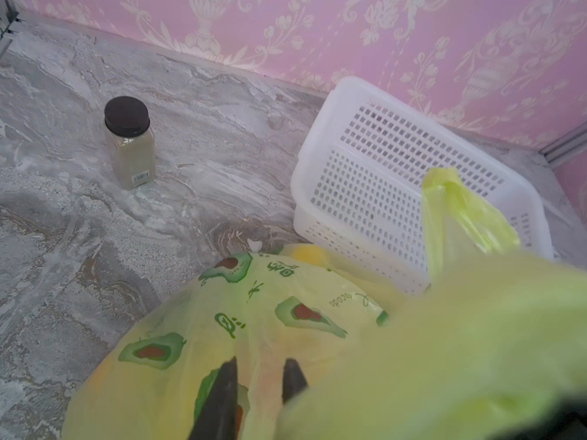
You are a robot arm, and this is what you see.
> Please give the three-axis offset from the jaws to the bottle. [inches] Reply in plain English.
Travel 5.3 inches to the left, 0.2 inches up and 9.8 inches forward.
